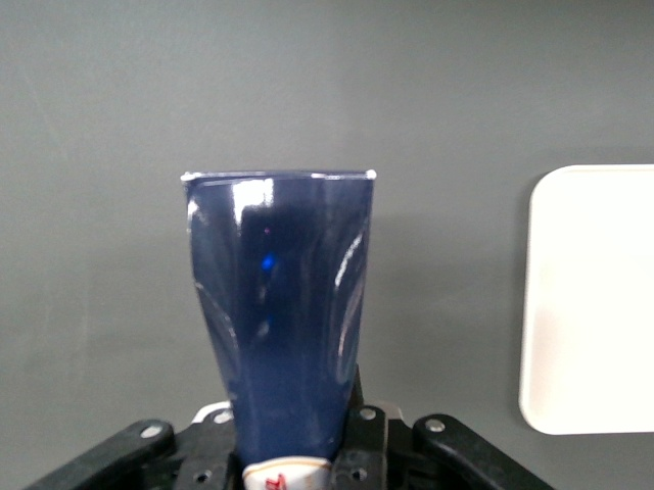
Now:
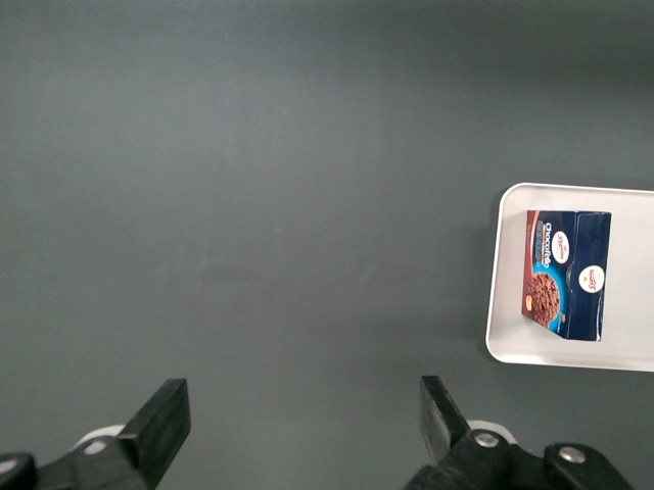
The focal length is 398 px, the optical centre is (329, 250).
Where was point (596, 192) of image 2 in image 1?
out of view
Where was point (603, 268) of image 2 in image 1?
out of view
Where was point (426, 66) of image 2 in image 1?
out of view
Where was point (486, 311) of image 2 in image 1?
[520, 362]
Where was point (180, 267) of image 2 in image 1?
[49, 337]
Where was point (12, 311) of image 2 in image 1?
out of view
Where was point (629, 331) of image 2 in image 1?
out of view
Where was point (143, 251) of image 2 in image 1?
out of view
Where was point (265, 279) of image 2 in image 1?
[183, 343]
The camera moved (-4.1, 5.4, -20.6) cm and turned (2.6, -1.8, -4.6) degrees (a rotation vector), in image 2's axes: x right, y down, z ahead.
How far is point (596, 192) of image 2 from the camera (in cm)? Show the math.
Same point in image 1: out of view, so can't triangulate
Estimated depth ≈ 56.6 cm
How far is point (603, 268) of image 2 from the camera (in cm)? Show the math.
Same point in image 1: out of view, so can't triangulate
Estimated depth ≈ 45.0 cm
